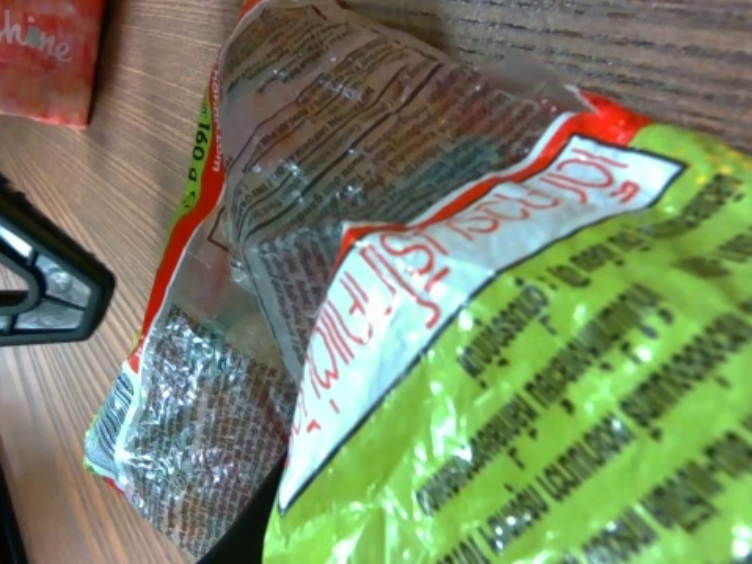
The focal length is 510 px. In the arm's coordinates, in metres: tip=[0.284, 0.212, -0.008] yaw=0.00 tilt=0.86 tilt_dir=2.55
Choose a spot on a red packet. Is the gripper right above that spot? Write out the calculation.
Red packet: at (25, 40)
Where the gripper would land: (381, 455)
Offset right in the picture ~ -0.162 m
Offset up in the picture ~ 0.129 m
Picture right, in the arm's axes = (cos(yaw), sin(yaw)) = (cos(0.00), sin(0.00)) = (1.000, 0.000)
Picture up, in the arm's axes = (-sin(yaw), cos(yaw)) = (0.000, 1.000)
Move = offset right * picture right + offset up * picture up = -0.162 * (1.000, 0.000) + 0.129 * (0.000, 1.000) = (-0.162, 0.129) m
New position = tip + move = (0.284, 0.212) + (-0.162, 0.129) = (0.122, 0.341) m
Length of the move = sqrt((-0.162)**2 + 0.129**2) = 0.207 m
Lined up (within 0.02 m)? 0.207 >= 0.02, so no
